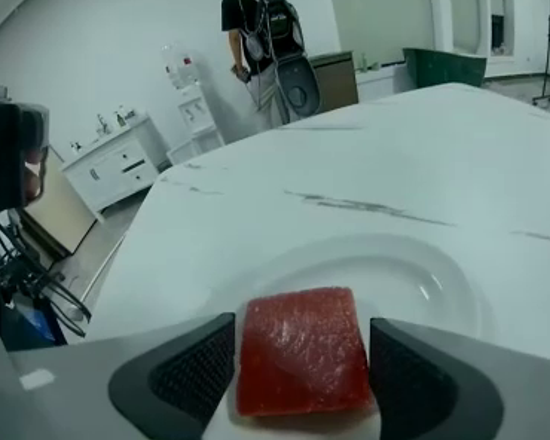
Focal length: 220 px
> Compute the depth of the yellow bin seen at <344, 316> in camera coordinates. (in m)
No yellow bin visible.
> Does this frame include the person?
Yes.
